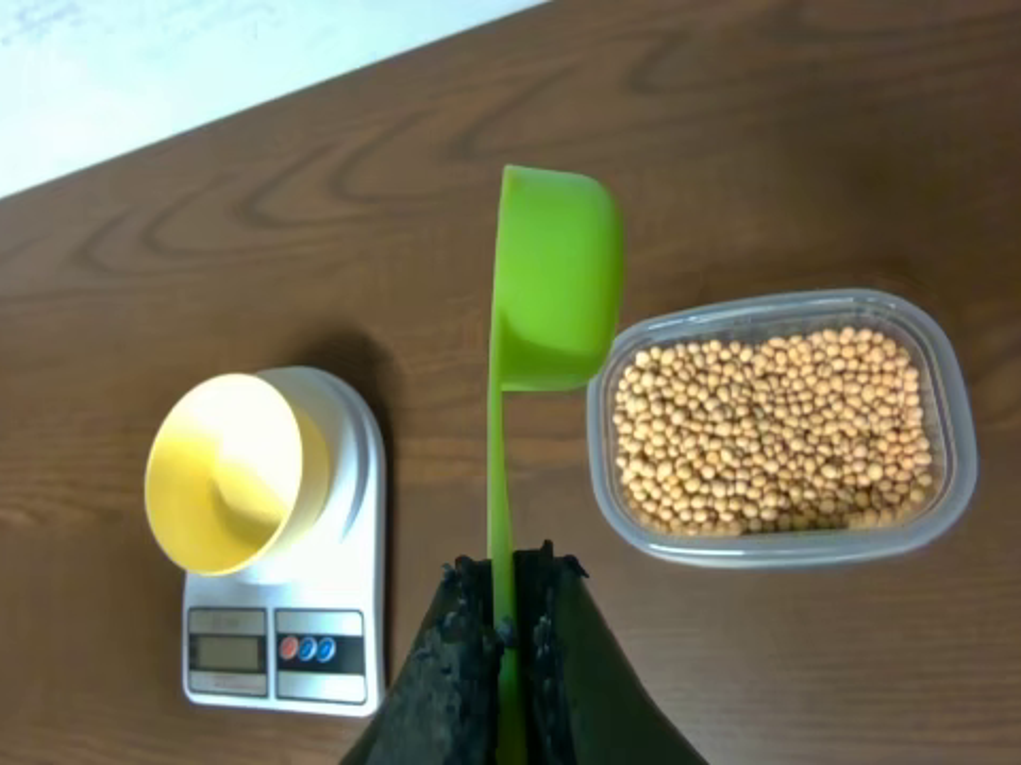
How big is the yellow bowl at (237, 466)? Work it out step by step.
Physical span ≈ 11.2 cm
Opposite edges: (193, 389), (267, 551)
Span in the image = √((267 − 193)² + (551 − 389)²) = 178 px
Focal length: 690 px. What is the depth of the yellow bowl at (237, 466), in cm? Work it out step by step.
Depth = focal length × physical span ÷ span in the image = 690 × 11.2 ÷ 178 = 43.4 cm
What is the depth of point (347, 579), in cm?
42.8
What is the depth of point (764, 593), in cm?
35.6
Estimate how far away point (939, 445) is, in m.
0.291
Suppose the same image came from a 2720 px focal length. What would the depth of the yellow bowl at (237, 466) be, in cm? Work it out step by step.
Depth = focal length × physical span ÷ span in the image = 2720 × 11.2 ÷ 178 = 171.1 cm
